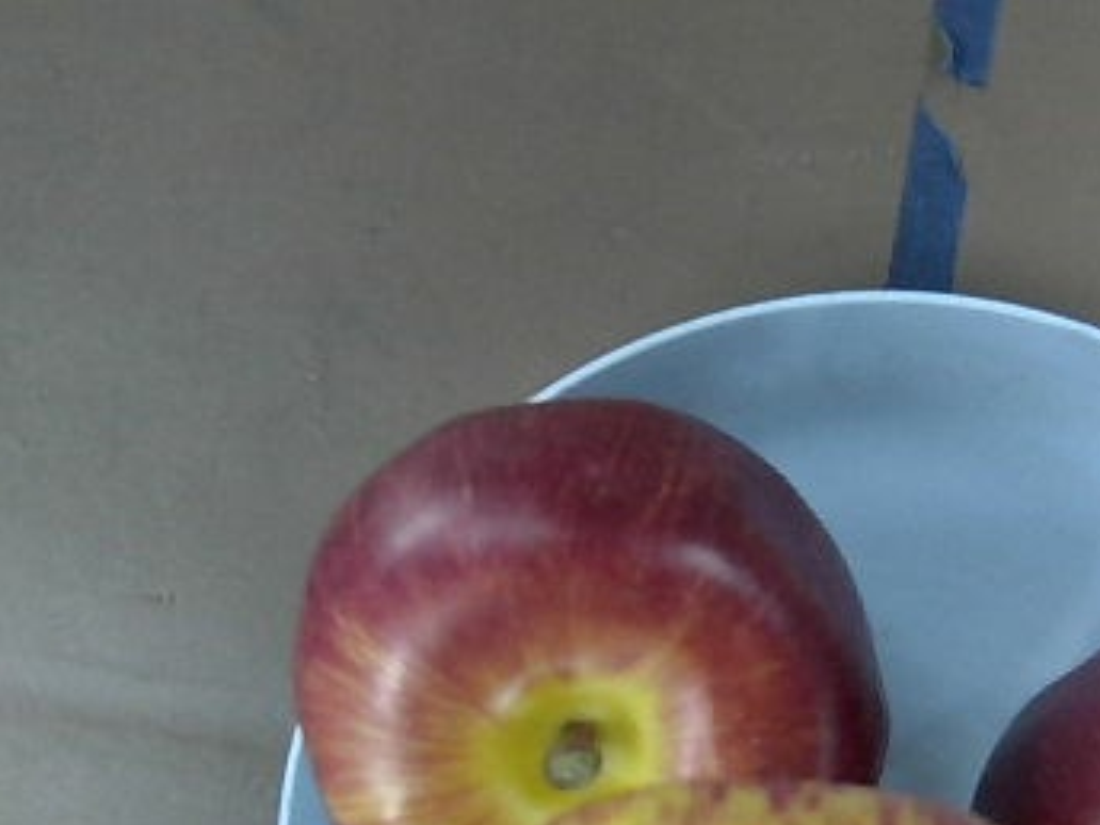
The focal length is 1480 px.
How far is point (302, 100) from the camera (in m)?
0.228
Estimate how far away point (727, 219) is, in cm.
22.7
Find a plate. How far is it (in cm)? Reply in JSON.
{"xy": [1037, 490], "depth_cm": 22.5}
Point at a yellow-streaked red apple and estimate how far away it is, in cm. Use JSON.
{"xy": [573, 602], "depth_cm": 16.7}
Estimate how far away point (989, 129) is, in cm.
22.3
